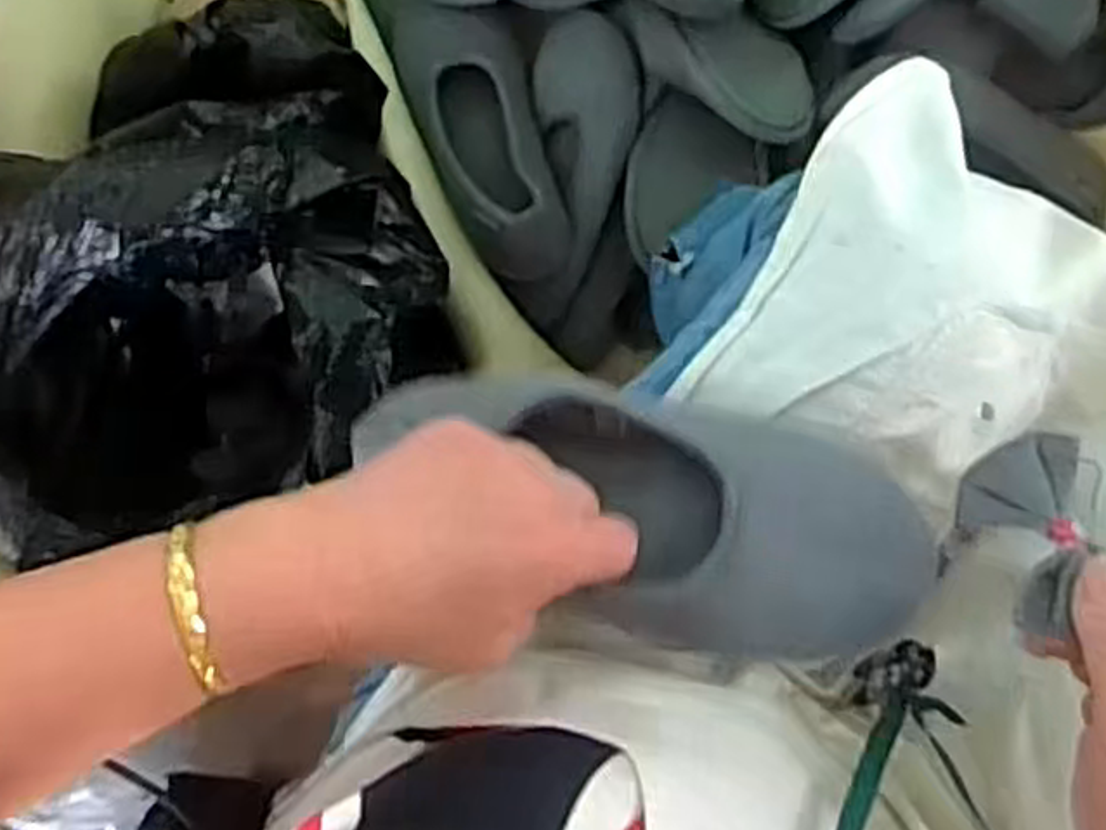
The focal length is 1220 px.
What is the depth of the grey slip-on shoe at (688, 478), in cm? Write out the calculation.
Edges: (351, 452), (937, 580)
Actual size parallel to the image plane: about 25.7 cm
Size in the image = sqrt((937 - 351)^2 + (580 - 452)^2) = 600 px
Depth = focal length * actual size / size in the image = 1220 * 25.7 / 600 = 52.3 cm
